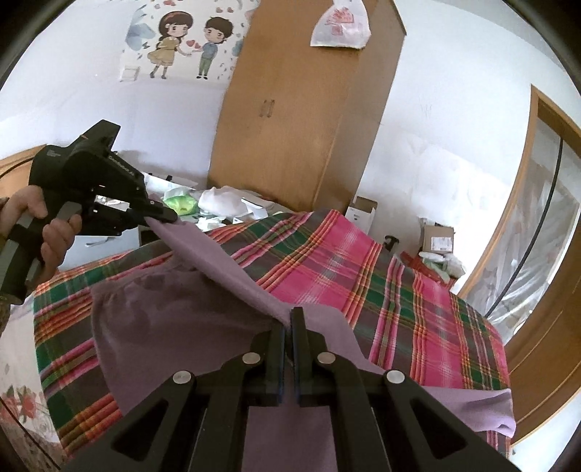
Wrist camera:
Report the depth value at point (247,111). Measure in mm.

1030 mm.

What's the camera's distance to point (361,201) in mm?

1367 mm.

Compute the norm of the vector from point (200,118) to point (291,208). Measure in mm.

820 mm.

